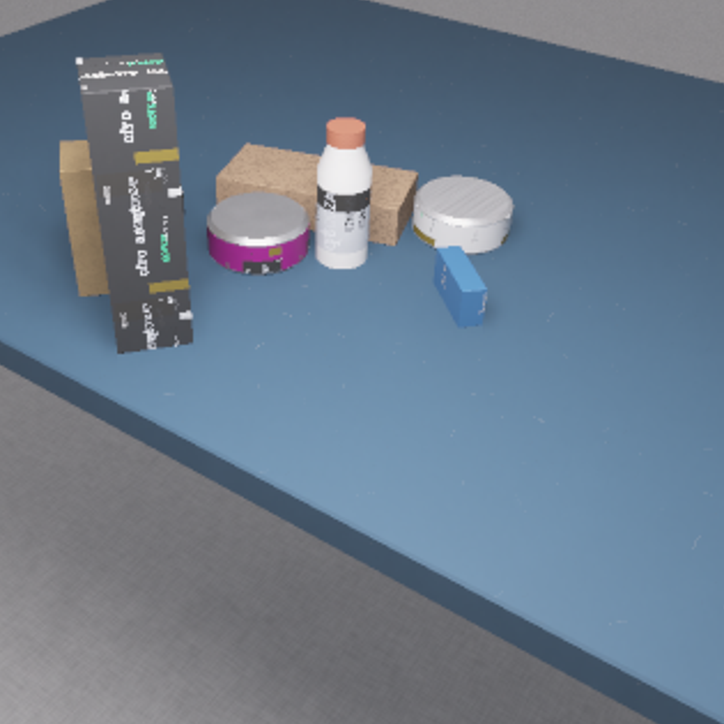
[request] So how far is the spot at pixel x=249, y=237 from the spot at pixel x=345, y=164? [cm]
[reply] 9.7
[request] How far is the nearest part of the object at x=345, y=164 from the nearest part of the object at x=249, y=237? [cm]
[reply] 0.6
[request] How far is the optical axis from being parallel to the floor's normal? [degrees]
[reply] 51
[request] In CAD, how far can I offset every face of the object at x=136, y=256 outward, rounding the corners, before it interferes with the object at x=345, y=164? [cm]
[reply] 12.2
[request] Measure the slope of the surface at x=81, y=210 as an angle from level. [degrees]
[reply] 90
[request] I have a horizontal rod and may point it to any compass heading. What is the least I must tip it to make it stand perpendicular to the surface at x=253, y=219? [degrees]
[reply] 90
